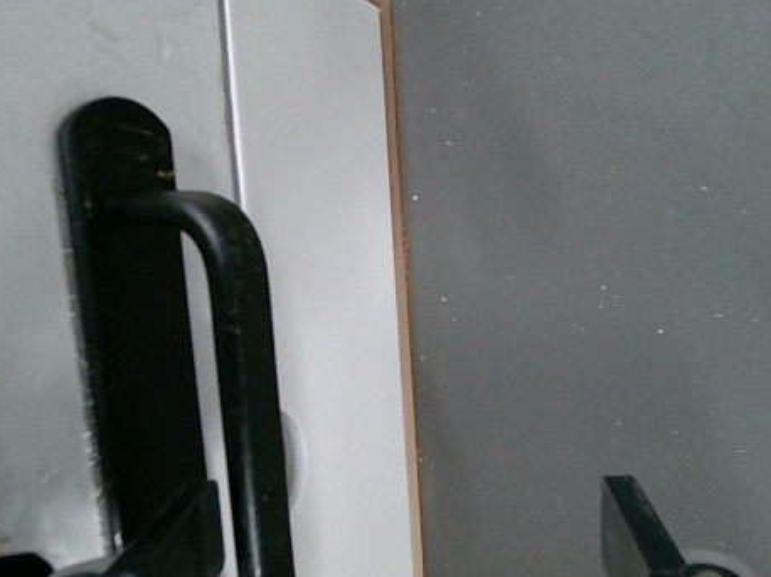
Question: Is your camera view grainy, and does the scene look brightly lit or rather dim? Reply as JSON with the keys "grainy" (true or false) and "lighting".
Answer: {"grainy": true, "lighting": "rather dim"}

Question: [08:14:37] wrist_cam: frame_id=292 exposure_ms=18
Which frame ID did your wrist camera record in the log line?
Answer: The log line gives the frame ID as 292.

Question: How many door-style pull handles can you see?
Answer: Just one

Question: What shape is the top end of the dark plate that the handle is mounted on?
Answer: Rounded, like an arch

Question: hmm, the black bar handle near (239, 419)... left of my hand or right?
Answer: left

